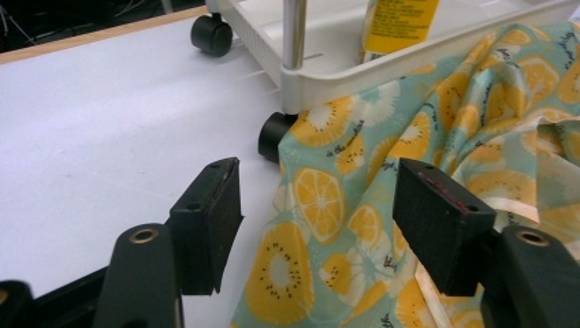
Input: How far back from the lens is the surface at (438,86)?
A) 14 centimeters
B) 56 centimeters
C) 22 centimeters
D) 35 centimeters
Output: C)
Input: What's the range from the camera to the surface at (21,99)?
A) 38 centimeters
B) 27 centimeters
Output: B)
Input: Estimate the camera's range to the surface at (532,253).
A) 6 centimeters
B) 11 centimeters
C) 36 centimeters
D) 20 centimeters
Output: A)
